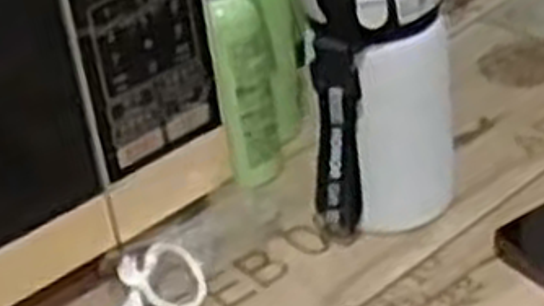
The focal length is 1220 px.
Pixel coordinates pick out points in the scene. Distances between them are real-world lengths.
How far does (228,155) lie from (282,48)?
0.250 feet

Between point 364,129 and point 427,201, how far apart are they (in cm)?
6.1

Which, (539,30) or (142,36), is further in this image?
(539,30)

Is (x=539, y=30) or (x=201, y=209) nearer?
(x=201, y=209)

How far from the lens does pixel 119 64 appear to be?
58.9 cm

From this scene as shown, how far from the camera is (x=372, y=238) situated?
0.653 meters

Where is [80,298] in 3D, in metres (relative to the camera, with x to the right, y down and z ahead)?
(-0.100, 0.076, 0.637)

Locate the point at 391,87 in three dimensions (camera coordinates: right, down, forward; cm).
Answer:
(6.1, -3.3, 62.1)

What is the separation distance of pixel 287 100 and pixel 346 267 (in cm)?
12.7

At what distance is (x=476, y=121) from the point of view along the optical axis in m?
0.743

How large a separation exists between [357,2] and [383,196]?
4.48 inches

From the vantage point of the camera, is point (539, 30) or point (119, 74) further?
point (539, 30)

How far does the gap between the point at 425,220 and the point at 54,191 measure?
0.772 ft

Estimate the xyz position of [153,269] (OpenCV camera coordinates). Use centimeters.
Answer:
(-6.0, 5.9, 62.0)

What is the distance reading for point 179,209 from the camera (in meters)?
0.655

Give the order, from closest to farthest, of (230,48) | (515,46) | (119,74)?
(119,74) < (230,48) < (515,46)

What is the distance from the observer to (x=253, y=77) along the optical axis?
26.62 inches

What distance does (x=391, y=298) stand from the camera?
2.012 feet

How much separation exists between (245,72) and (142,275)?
0.129 meters

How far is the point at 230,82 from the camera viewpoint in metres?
0.665

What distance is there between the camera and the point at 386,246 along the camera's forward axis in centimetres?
64.6

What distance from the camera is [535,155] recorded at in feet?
2.319

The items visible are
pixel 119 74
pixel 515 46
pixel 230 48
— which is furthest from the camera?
pixel 515 46
